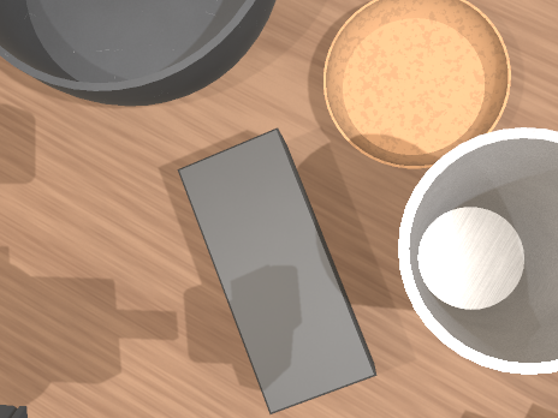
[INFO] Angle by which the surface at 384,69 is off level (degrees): 0
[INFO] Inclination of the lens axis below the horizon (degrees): 82
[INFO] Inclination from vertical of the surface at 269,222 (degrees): 90
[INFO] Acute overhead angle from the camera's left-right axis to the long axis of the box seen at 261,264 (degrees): 69
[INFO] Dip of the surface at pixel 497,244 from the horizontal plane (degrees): 0
